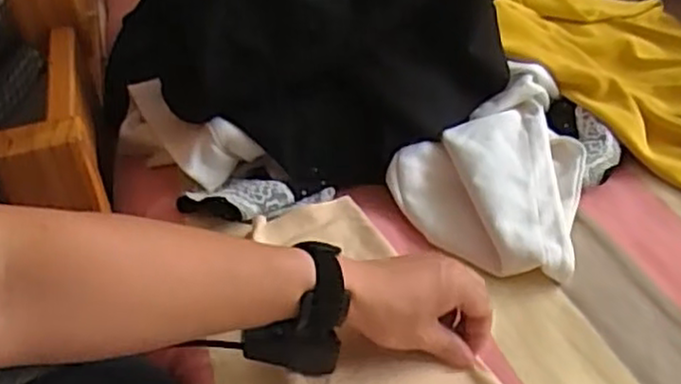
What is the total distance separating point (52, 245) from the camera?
1.266 ft

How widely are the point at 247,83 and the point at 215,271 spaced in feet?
1.065

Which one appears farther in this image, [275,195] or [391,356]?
[275,195]

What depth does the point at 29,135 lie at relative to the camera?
574 mm

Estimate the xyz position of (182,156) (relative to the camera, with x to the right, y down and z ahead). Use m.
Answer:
(-0.167, -0.037, 0.756)

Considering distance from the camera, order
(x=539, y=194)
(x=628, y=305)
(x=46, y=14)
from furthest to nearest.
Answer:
(x=46, y=14), (x=539, y=194), (x=628, y=305)

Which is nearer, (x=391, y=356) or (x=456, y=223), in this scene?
(x=391, y=356)

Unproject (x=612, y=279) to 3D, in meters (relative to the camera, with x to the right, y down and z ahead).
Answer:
(0.237, 0.076, 0.627)

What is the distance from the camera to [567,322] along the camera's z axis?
592mm

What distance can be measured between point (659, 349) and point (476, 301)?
149 mm

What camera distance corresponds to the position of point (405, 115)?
0.734 metres

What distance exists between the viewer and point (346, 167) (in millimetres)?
748

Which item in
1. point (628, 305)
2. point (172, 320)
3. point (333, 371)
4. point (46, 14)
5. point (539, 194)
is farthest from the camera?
point (46, 14)

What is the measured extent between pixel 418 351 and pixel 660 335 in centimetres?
19.5

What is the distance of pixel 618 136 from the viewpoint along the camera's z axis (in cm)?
75.7

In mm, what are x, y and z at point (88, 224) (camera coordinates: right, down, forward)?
(-141, 18, 404)

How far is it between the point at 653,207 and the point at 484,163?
170 millimetres

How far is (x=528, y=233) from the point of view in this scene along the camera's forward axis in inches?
25.44

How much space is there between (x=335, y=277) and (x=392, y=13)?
0.331 metres

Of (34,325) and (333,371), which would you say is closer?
(34,325)

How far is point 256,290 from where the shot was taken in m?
0.452

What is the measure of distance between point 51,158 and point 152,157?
23.4 centimetres

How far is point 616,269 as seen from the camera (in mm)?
639
